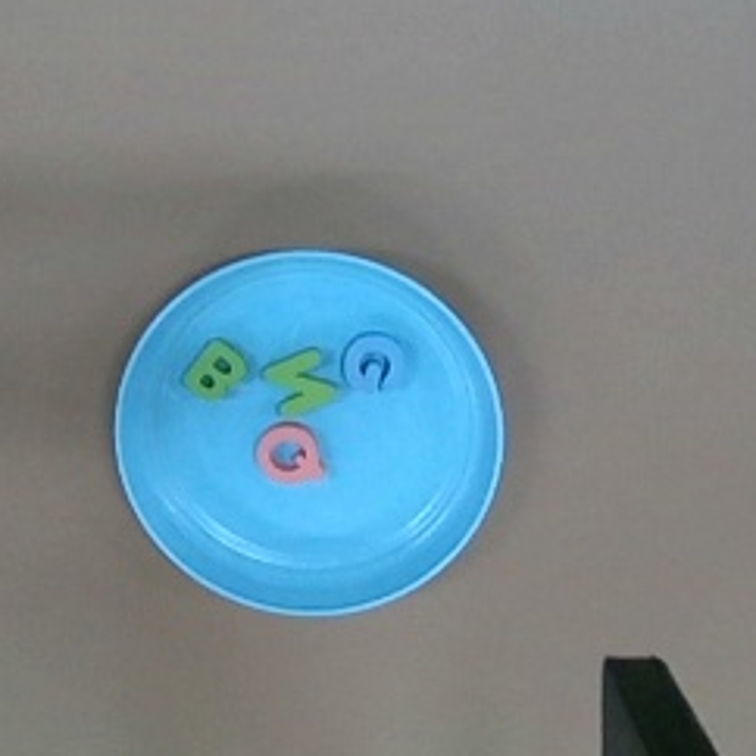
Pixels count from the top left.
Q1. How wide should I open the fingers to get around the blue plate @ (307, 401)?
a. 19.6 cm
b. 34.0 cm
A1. a.

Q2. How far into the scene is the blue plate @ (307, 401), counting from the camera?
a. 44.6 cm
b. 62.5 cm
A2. b.

